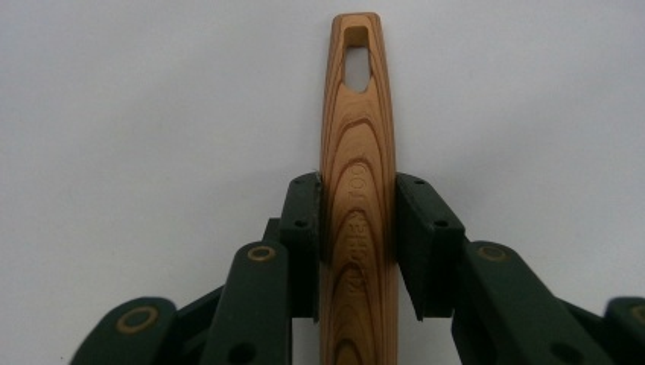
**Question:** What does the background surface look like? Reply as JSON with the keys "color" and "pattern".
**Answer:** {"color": "pale grey-white", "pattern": "plain"}

**Question:** quick check: pixel (330, 215) or pixel (155, 125) closer to cam? Answer in a sentence.
**Answer:** Comparing pixel (330, 215) and pixel (155, 125), the smaller distance from the camera belongs to pixel (330, 215).

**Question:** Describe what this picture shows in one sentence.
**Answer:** A dark two-fingered gripper holds a brown wood-grained handle with a slot near its end, against a plain pale background.

**Question:** need distance pixel (361, 175) to pixel (155, 125)
Give it in centimetres. Answer in a sentence.
**Answer:** The vector from pixel (361, 175) to pixel (155, 125) has a length of 7.2 cm.

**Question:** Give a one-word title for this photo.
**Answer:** Grasp

